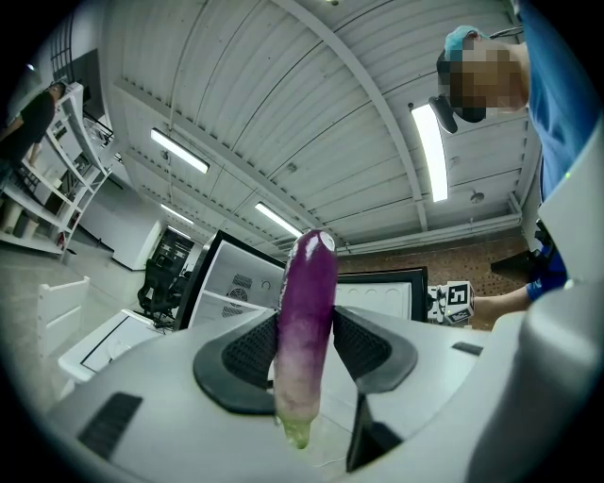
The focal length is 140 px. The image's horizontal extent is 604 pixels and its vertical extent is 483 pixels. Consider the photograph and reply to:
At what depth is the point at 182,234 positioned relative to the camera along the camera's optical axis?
4.73 metres

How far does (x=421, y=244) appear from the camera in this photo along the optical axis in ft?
7.49

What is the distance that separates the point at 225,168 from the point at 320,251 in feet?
9.46

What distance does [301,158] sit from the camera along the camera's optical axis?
6.028ft

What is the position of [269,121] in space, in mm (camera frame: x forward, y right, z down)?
(1432, -413, -1449)

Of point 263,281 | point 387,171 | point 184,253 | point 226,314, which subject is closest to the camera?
point 226,314

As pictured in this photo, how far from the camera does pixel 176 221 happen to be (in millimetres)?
4570

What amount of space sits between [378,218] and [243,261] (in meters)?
2.69

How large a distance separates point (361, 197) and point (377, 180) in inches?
16.31

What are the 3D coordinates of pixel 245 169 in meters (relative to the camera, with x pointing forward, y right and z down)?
(2.065, -0.917, -1.121)

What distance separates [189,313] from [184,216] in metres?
5.37

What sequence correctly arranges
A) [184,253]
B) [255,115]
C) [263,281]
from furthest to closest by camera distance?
[184,253], [255,115], [263,281]

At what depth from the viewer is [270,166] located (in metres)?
2.08

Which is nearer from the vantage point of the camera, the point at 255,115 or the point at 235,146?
the point at 255,115

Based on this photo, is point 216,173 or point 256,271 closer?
point 256,271

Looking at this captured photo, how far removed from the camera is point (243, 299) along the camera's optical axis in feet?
1.89

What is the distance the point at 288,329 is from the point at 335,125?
1.88m

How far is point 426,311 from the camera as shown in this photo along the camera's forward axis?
231 millimetres

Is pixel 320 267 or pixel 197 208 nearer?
pixel 320 267

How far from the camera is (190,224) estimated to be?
4.62 m

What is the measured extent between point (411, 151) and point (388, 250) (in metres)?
2.00

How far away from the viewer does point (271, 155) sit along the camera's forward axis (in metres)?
1.89

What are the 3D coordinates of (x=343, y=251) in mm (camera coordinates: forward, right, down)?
(3255, 935, 291)

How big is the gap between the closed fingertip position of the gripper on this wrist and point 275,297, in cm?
67.2

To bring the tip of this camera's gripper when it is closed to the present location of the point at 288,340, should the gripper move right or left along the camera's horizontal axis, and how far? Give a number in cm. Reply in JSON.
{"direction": "left", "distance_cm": 1.9}

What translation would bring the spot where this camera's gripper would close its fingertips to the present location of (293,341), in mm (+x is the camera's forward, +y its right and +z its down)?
(-22, -15, 20)

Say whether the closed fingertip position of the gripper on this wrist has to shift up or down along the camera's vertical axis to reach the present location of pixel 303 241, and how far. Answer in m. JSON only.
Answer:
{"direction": "up", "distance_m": 0.051}
